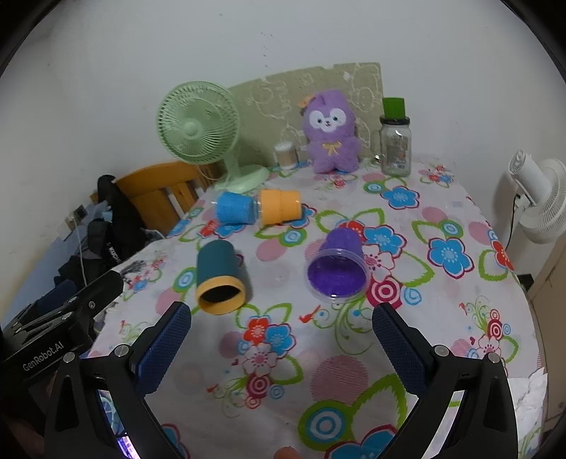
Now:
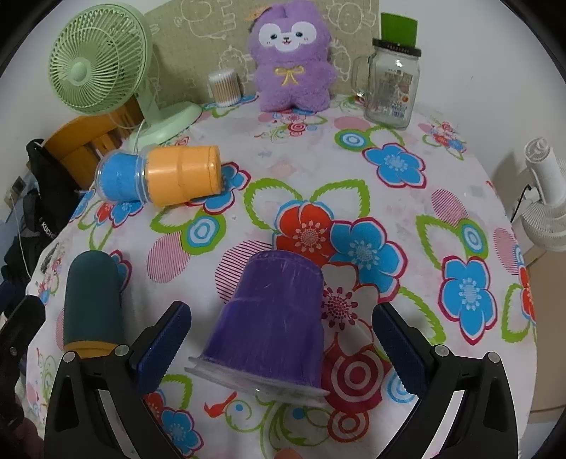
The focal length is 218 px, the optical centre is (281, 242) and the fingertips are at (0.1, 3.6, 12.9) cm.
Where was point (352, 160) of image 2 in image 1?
[374, 198]
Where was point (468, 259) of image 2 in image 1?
[447, 238]
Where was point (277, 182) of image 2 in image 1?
[332, 211]
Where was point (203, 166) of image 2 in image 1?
[293, 201]
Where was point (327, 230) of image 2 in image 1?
[362, 231]
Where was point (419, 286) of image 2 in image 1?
[414, 251]
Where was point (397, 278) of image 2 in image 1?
[401, 248]
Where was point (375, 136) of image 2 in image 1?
[388, 183]
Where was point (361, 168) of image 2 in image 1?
[379, 202]
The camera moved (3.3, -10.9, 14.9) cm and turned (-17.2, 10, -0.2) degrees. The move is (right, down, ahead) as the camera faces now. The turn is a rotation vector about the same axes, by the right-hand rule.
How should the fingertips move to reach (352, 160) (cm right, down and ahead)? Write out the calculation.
In image 1: (374, 198)
Lens distortion: too large to triangulate
Depth: about 23.5 cm
Right of the camera: about 8.4 cm
Down from the camera: about -9.7 cm
Offset = (right, down, depth) - fingertips = (8.4, -9.7, 23.5) - (0.1, 3.6, 12.9) = (8.3, -13.3, 10.6) cm
Would the fingertips close on that exact spot? no
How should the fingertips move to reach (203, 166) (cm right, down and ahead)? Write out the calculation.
In image 1: (293, 201)
Lens distortion: too large to triangulate
Depth: about 18.7 cm
Right of the camera: about -7.3 cm
Down from the camera: about -7.1 cm
Offset = (right, down, depth) - fingertips = (-7.3, -7.1, 18.7) - (0.1, 3.6, 12.9) = (-7.4, -10.7, 5.8) cm
Would the fingertips close on that exact spot? no
